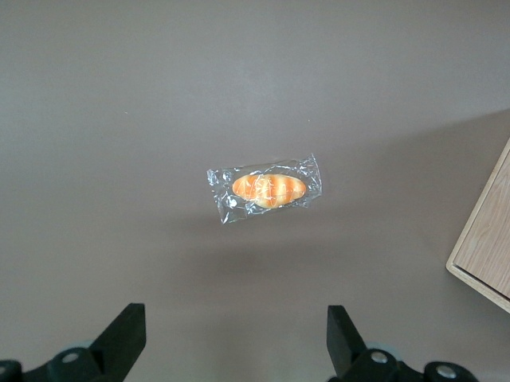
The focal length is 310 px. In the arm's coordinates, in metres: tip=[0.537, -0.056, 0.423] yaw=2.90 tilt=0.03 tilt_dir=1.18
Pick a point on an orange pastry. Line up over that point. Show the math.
Orange pastry: at (275, 190)
Spot straight below the gripper: (250, 181)
Error right in the image ~ 0.044 m
Error up in the image ~ -0.015 m
Image right, in the arm's axes = (cos(yaw), sin(yaw)) = (cos(2.90), sin(2.90)) = (-0.971, 0.239)
Image up, in the arm's axes = (-sin(yaw), cos(yaw)) = (-0.239, -0.971)
Move = error right * image right + error up * image up = 0.044 * (-0.971, 0.239) + (-0.015) * (-0.239, -0.971) = (-0.039, 0.025) m
New position = tip + move = (0.537, -0.056) + (-0.039, 0.025) = (0.498, -0.031) m
Length of the move = sqrt((-0.039)**2 + 0.025**2) = 0.046 m
Lined up to begin with (within 0.02 m)? 0.046 >= 0.02, so no
